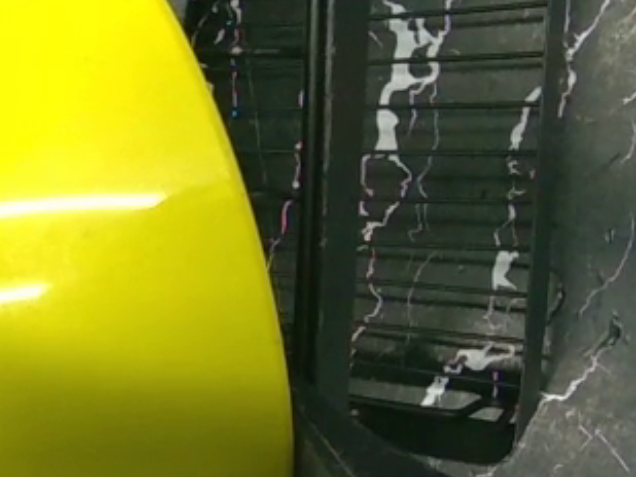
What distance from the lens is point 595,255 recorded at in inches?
14.67

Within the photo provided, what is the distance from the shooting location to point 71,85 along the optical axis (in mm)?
103

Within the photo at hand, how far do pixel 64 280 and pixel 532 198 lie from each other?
30.0 cm

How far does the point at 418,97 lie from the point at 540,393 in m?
0.130

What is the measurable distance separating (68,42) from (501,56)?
0.930ft

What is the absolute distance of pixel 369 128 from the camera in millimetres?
397

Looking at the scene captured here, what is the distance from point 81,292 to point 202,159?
0.021 m

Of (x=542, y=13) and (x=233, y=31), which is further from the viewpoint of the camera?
(x=233, y=31)

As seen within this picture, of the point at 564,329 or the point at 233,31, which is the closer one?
the point at 564,329

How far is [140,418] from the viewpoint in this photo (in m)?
0.104

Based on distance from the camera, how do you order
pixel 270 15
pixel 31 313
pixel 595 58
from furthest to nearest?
pixel 270 15, pixel 595 58, pixel 31 313

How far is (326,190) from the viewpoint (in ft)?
0.504

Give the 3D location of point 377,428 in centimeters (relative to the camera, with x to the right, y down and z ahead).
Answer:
(2.2, 7.7, 37.1)

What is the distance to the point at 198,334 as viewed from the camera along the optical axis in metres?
0.103

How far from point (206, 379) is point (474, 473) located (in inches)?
12.16

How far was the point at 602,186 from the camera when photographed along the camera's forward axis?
0.369m

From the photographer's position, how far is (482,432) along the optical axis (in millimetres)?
349

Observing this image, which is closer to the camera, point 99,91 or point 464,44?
point 99,91

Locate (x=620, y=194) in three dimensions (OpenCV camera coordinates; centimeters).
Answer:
(10.9, -1.6, 36.7)

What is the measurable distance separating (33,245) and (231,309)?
0.024 m

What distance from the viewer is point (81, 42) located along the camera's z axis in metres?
0.106

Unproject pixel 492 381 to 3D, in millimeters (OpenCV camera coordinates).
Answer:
(69, 59, 391)

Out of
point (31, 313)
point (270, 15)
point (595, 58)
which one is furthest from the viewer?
point (270, 15)
